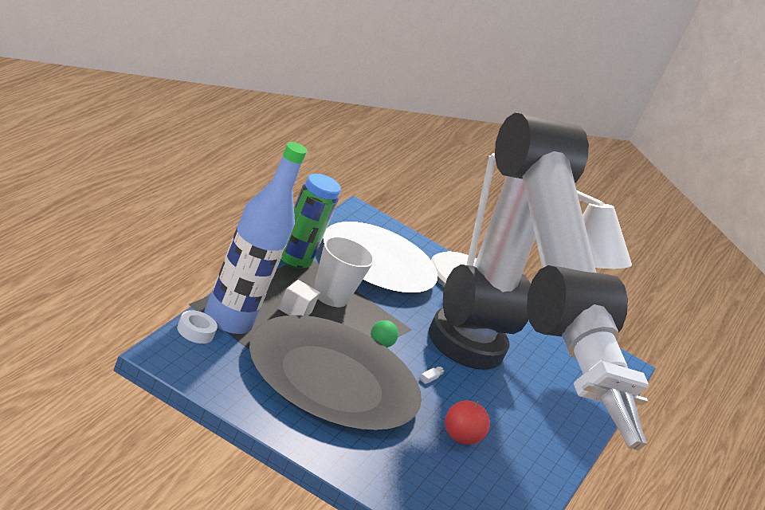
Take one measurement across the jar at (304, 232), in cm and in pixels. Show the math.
Real span: about 15.8 cm
Endpoints: (291, 266), (327, 176)
Span in the image = sqrt((327 - 291)^2 + (266 - 176)^2) = 97 px
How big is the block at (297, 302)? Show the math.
Real span: about 5.0 cm
Endpoints: (292, 315), (305, 285)
Span in the image = sqrt((305 - 292)^2 + (315 - 285)^2) = 33 px
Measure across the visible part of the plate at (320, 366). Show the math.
Real span: about 26.6 cm
Endpoints: (251, 337), (419, 407)
Span in the image = sqrt((419 - 251)^2 + (407 - 337)^2) = 182 px
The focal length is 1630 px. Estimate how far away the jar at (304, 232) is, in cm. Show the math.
Distance from the camera = focal length * real span / span in the image = 1630 * 15.8 / 97 = 265.5 cm
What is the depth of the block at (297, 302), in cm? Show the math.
Distance from the camera = focal length * real span / span in the image = 1630 * 5.0 / 33 = 247.0 cm
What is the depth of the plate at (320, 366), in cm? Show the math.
Distance from the camera = focal length * real span / span in the image = 1630 * 26.6 / 182 = 238.2 cm
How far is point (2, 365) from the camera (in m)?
3.690
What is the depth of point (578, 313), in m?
2.282
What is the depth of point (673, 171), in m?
6.229
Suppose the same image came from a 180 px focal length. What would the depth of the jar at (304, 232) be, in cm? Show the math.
Distance from the camera = focal length * real span / span in the image = 180 * 15.8 / 97 = 29.3 cm
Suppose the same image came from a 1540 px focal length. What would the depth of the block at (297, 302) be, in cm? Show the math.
Distance from the camera = focal length * real span / span in the image = 1540 * 5.0 / 33 = 233.3 cm
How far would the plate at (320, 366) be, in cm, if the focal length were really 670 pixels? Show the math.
Distance from the camera = focal length * real span / span in the image = 670 * 26.6 / 182 = 97.9 cm
